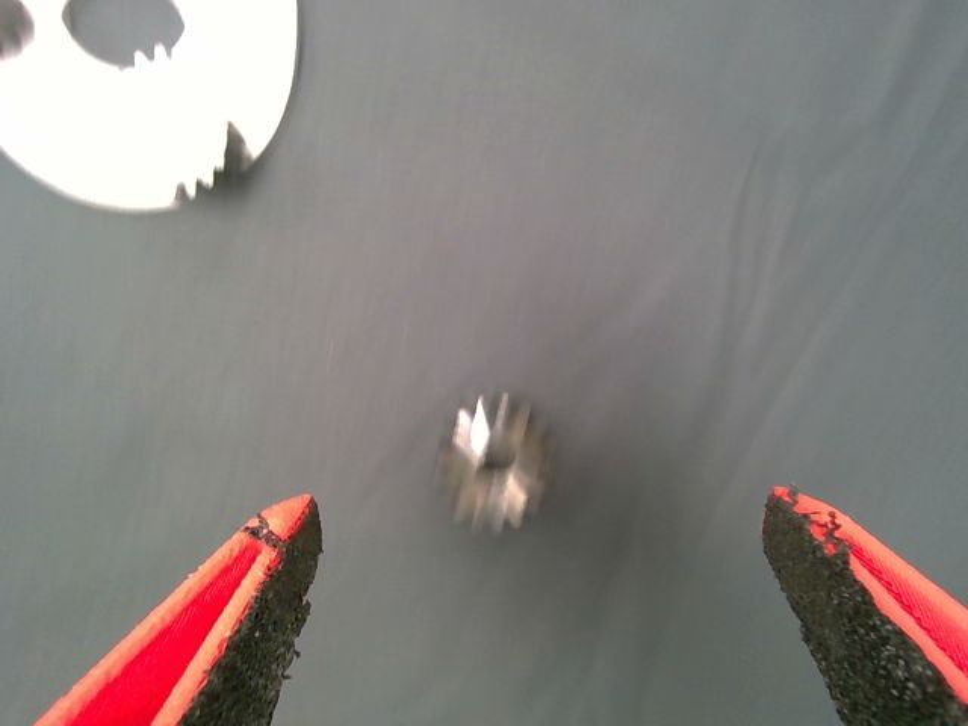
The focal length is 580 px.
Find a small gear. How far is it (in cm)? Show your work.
Location: (495, 449)
Edge pixels: (440, 462), (546, 462)
Span in the image = 546 − 440 = 106 px
True span ≈ 5.4 cm
Depth = focal length × true span ÷ span in the image = 580 × 5.4 ÷ 106 = 29.5 cm
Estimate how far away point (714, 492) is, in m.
0.309
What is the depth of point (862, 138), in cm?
28.4
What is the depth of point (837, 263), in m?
0.295
